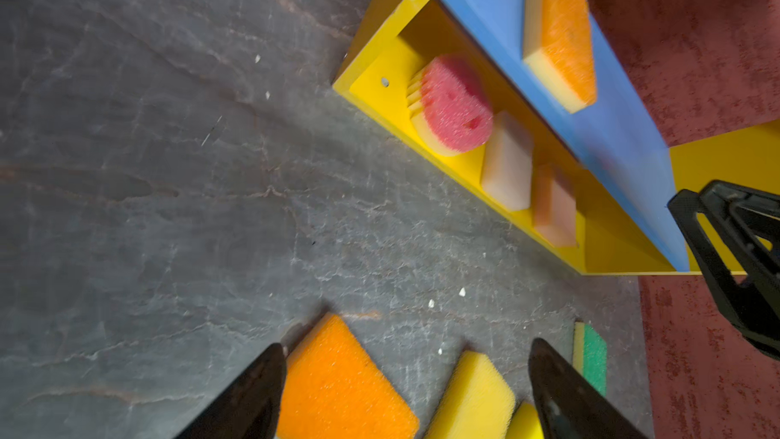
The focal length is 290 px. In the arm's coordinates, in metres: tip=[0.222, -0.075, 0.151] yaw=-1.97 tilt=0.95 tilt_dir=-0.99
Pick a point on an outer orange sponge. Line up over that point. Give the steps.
Outer orange sponge: at (343, 406)
Where the gripper would land: (276, 316)
Error right in the picture ≈ 0.046 m
Error up in the picture ≈ -0.058 m
Picture right, in the arm's axes = (cos(yaw), sin(yaw)) = (cos(-1.97), sin(-1.97)) = (-0.389, -0.921)
Picture up, in the arm's axes = (-sin(yaw), cos(yaw)) = (0.921, -0.389)
Move = error right × picture right + error up × picture up = 0.046 × (-0.389, -0.921) + (-0.058) × (0.921, -0.389) = (-0.071, -0.020) m
Goal = tip + move = (0.222, -0.075) + (-0.071, -0.020) = (0.151, -0.095) m
Length of the move = √((-0.071)² + (-0.020)²) = 0.074 m
Lined up before moving (within 0.02 m)? 0.074 ≥ 0.02, so no
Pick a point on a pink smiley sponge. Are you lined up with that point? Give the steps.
Pink smiley sponge: at (451, 112)
Where the gripper would land: (276, 316)
Error right in the picture ≈ 0.136 m
Error up in the picture ≈ 0.176 m
Picture right, in the arm's axes = (cos(yaw), sin(yaw)) = (cos(-1.97), sin(-1.97)) = (-0.389, -0.921)
Picture up, in the arm's axes = (-sin(yaw), cos(yaw)) = (0.921, -0.389)
Move = error right × picture right + error up × picture up = 0.136 × (-0.389, -0.921) + 0.176 × (0.921, -0.389) = (0.109, -0.194) m
Goal = tip + move = (0.222, -0.075) + (0.109, -0.194) = (0.331, -0.269) m
Length of the move = √(0.109² + (-0.194)²) = 0.223 m
Lined up (within 0.02 m)? 0.223 ≥ 0.02, so no
